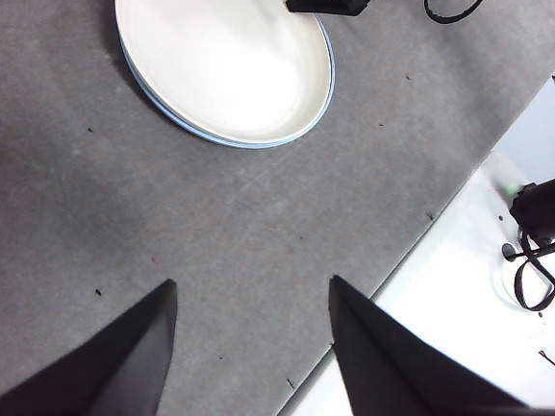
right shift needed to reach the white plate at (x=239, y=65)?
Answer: no
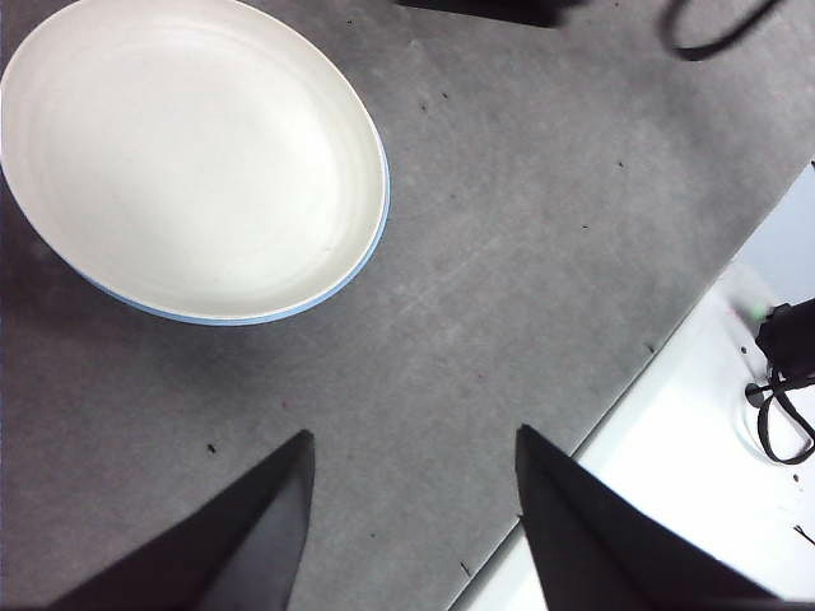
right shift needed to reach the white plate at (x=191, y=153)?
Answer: no
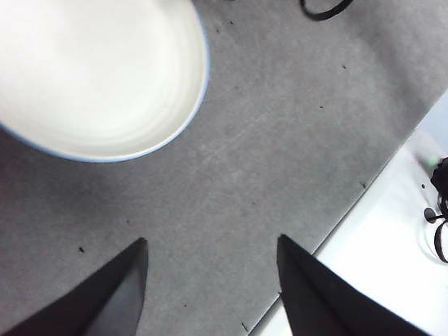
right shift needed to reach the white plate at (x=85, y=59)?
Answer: no
